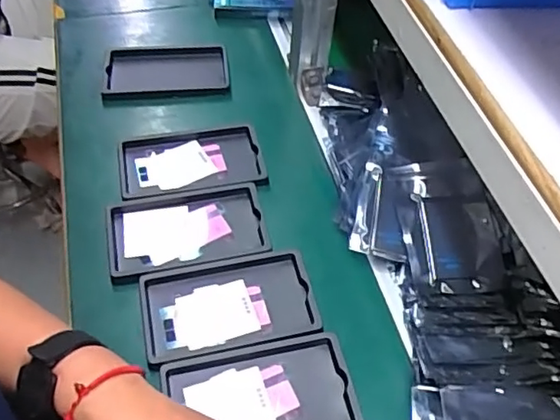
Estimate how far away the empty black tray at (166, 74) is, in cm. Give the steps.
Endpoints: (104, 72), (228, 67)
Actual size ≈ 16.2 cm
Size in pixels = √((228 − 104)² + (72 − 67)²) = 124 px
Focal length ≈ 570 px
Depth = focal length × actual size / size in pixels = 570 × 16.2 / 124 = 74.5 cm
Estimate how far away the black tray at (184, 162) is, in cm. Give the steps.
Endpoints: (119, 170), (261, 154)
Actual size ≈ 16.3 cm
Size in pixels = √((261 − 119)² + (170 − 154)²) = 143 px
Depth = focal length × actual size / size in pixels = 570 × 16.3 / 143 = 65.0 cm
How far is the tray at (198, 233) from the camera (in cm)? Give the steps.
Endpoints: (108, 246), (261, 211)
Actual size ≈ 16.3 cm
Size in pixels = √((261 − 108)² + (246 − 211)²) = 157 px
Depth = focal length × actual size / size in pixels = 570 × 16.3 / 157 = 59.2 cm
